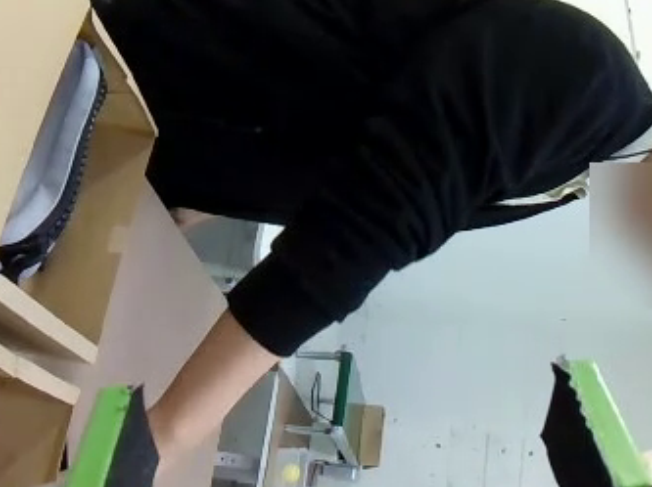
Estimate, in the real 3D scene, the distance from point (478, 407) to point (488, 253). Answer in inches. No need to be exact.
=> roughly 35in
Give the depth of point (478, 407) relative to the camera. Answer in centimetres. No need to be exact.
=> roughly 388cm
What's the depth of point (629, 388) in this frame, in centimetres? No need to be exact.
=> roughly 377cm
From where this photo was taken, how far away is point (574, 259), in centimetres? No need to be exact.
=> roughly 366cm
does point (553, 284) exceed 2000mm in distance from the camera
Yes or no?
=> yes
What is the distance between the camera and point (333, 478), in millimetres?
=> roughly 3145mm
